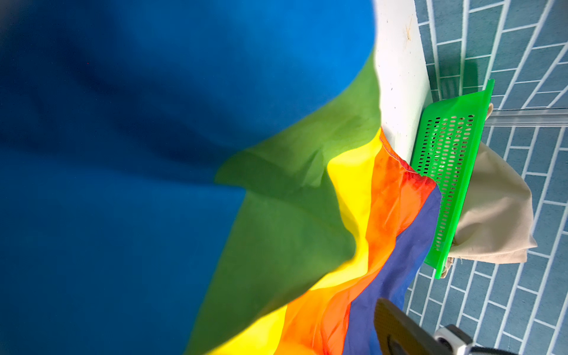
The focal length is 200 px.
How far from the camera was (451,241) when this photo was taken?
1.247 feet

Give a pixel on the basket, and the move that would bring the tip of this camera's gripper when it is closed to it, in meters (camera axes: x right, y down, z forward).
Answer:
(445, 172), offset (0.336, -0.087, 0.300)

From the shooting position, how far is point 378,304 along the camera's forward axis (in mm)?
91

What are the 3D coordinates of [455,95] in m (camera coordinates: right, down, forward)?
(0.442, -0.223, 0.492)

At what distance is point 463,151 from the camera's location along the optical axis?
0.376 meters

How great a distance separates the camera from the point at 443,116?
399 mm

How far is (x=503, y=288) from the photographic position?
22.23 inches

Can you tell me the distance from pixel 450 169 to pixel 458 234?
0.128m

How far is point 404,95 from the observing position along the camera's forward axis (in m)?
0.321

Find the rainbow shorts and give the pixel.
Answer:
(292, 215)

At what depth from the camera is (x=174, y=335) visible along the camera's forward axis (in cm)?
7.8

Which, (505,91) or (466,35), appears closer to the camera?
(466,35)

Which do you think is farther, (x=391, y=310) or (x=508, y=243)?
(x=508, y=243)

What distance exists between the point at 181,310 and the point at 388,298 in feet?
1.079

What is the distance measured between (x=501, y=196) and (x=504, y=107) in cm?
30.7

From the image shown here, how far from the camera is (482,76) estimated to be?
0.412 m

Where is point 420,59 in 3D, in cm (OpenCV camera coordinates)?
(24.7, -21.2, 34.1)

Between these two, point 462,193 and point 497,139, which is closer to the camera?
point 462,193

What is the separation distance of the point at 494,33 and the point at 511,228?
308mm
